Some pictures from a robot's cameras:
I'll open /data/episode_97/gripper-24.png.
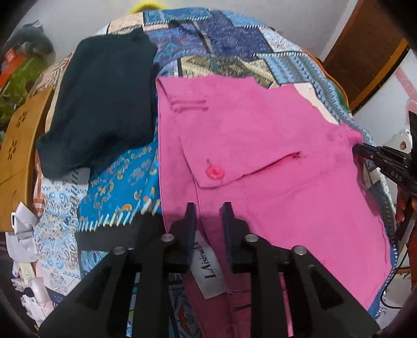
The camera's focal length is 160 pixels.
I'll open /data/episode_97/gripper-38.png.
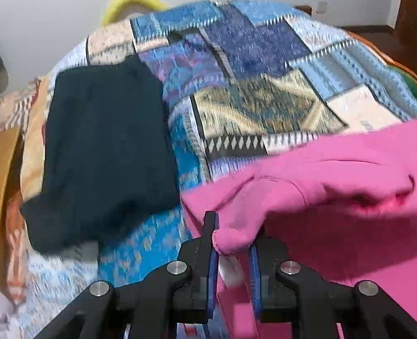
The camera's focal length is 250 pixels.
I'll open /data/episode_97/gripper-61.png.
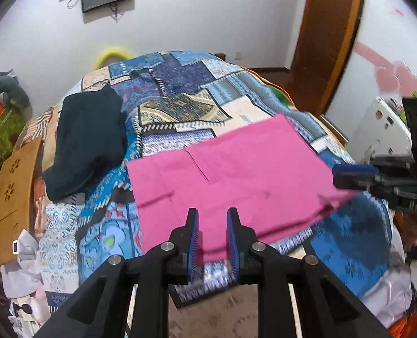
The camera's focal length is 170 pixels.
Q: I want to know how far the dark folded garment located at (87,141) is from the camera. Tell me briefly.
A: Depth: 315mm.
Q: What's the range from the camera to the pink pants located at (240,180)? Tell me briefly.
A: Close to 231mm.
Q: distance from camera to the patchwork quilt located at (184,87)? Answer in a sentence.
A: I'd estimate 575mm.
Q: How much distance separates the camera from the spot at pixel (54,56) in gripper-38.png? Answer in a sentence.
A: The camera is 1173mm from the spot at pixel (54,56) in gripper-38.png.
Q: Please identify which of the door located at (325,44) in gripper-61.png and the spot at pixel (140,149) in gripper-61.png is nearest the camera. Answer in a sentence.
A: The spot at pixel (140,149) in gripper-61.png is closer.
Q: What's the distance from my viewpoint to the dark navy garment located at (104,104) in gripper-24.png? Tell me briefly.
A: Maybe 173mm.
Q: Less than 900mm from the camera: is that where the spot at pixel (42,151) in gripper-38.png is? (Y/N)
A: Y
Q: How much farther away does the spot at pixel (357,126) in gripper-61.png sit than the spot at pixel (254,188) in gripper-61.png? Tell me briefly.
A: 740mm more distance.
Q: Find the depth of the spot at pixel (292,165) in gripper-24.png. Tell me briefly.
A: Around 165mm.
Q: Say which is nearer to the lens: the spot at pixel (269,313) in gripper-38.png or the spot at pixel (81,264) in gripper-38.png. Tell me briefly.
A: Should be the spot at pixel (269,313) in gripper-38.png.
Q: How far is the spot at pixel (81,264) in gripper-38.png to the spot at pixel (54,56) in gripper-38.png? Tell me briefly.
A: approx 1359mm
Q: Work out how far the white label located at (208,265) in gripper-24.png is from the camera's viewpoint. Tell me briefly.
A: 86mm, roughly.
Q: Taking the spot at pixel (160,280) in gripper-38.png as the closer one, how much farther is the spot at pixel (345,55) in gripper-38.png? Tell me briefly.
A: Approximately 367mm.
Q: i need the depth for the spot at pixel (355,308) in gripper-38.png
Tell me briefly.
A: Close to 62mm.
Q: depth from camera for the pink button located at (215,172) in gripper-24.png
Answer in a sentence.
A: Its depth is about 142mm.
